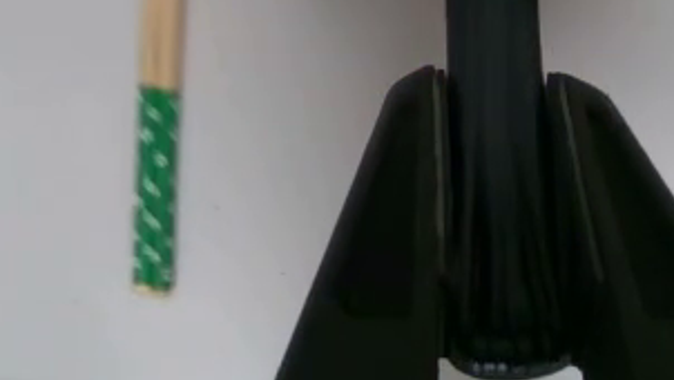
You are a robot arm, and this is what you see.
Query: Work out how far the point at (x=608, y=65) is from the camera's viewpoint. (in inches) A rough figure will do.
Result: 10 inches
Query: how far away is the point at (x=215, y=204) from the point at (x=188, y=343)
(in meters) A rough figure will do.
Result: 0.05 meters
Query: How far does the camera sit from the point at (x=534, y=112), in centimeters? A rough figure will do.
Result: 12 centimeters
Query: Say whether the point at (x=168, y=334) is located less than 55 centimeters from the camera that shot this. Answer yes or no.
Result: yes
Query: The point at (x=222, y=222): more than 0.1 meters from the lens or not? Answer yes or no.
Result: yes
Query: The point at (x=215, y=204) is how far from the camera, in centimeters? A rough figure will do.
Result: 28 centimeters
